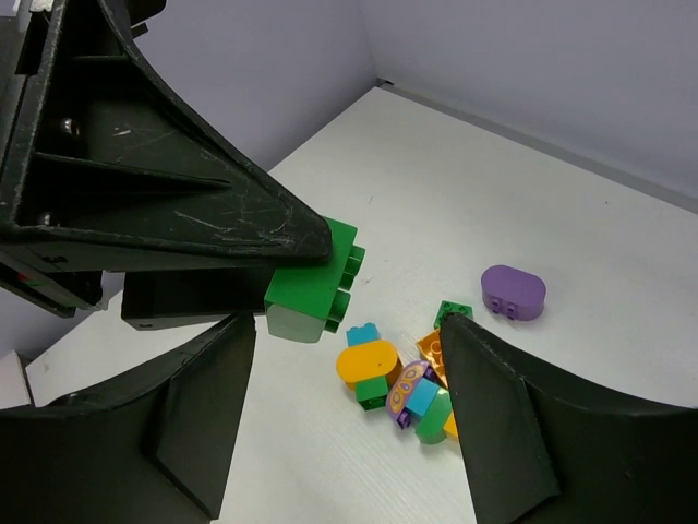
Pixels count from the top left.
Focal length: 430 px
The purple brick at x=513, y=293 appears at a camera distance of 16.6 inches.
The surface at x=460, y=90 appears at a camera distance of 25.8 inches.
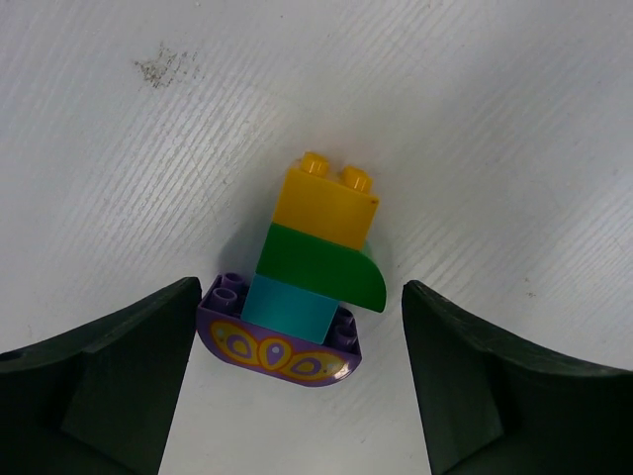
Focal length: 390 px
The counter at x=475, y=119 appears at a camera distance of 5.8 inches.
The surface at x=590, y=30 appears at a camera distance of 5.4 inches.
